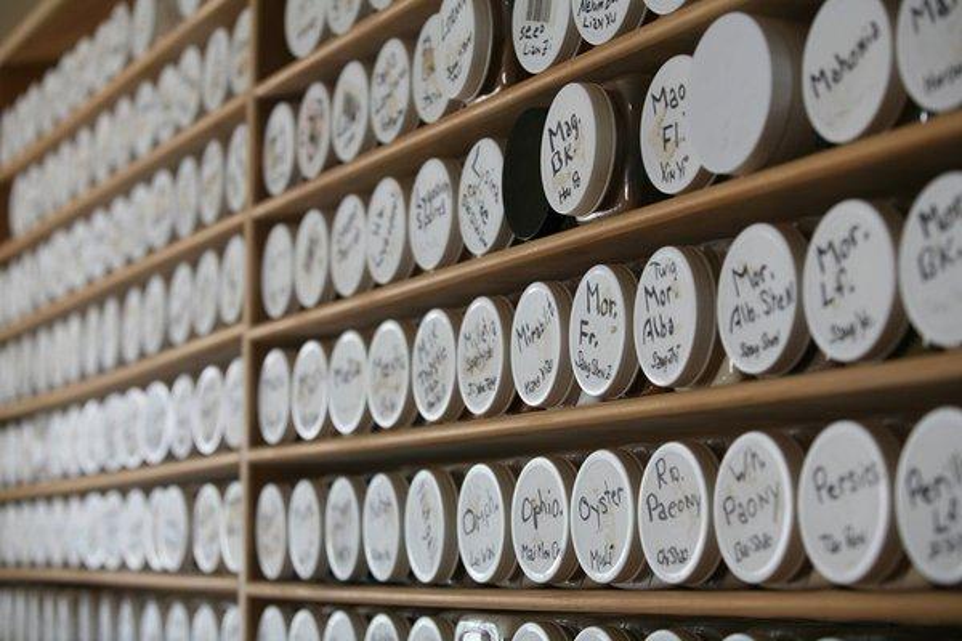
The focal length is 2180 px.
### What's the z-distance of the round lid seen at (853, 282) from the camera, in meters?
Around 1.212 m

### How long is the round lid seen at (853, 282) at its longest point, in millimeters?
Around 89 mm

